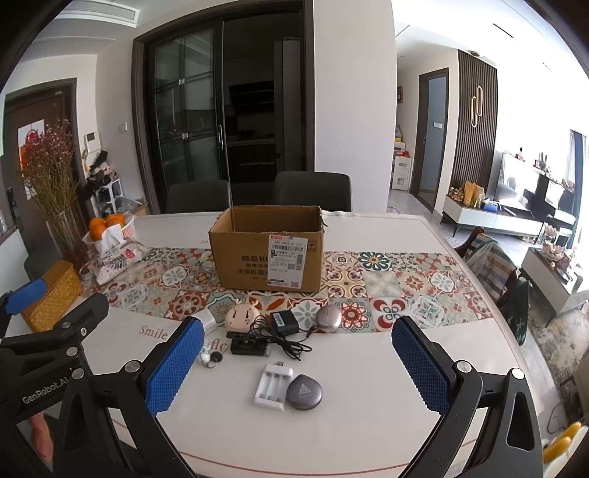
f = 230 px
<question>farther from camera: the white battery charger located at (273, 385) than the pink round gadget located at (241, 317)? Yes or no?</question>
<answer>No</answer>
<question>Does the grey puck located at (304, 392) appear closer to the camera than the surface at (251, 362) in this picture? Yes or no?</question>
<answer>Yes</answer>
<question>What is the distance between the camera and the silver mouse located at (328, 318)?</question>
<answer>Its depth is about 414 millimeters.</answer>
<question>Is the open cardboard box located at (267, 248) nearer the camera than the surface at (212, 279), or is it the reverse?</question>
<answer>The open cardboard box located at (267, 248).</answer>
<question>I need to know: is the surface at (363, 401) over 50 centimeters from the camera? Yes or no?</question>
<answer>No</answer>
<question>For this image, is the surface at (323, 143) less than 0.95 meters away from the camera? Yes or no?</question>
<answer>No</answer>
